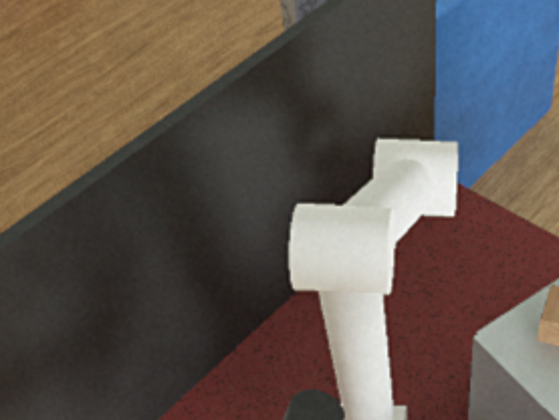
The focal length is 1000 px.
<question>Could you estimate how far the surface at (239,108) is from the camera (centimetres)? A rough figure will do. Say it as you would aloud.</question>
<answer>One hundred forty centimetres.</answer>
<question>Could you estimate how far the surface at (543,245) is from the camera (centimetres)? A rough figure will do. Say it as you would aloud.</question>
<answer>One hundred seventy-five centimetres.</answer>
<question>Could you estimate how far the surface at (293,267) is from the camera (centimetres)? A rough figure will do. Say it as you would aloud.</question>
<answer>Ninety-eight centimetres.</answer>
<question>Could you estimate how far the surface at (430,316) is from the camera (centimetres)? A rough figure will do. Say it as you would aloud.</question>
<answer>One hundred sixty-seven centimetres.</answer>
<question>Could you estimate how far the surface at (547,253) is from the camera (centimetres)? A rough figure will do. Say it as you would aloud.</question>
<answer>One hundred seventy-three centimetres.</answer>
